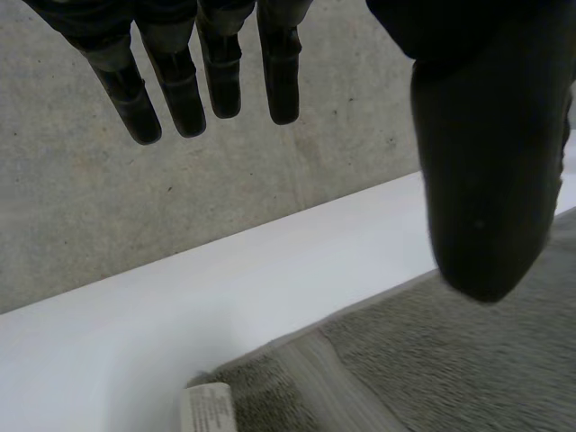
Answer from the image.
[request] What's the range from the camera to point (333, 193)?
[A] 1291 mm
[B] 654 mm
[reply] [B] 654 mm
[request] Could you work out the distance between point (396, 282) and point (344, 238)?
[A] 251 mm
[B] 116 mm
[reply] [B] 116 mm
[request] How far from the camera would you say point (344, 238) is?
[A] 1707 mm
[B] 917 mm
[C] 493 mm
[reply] [C] 493 mm
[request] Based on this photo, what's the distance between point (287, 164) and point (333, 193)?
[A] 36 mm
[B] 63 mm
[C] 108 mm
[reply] [C] 108 mm
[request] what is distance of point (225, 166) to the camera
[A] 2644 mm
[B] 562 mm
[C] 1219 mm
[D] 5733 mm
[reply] [B] 562 mm
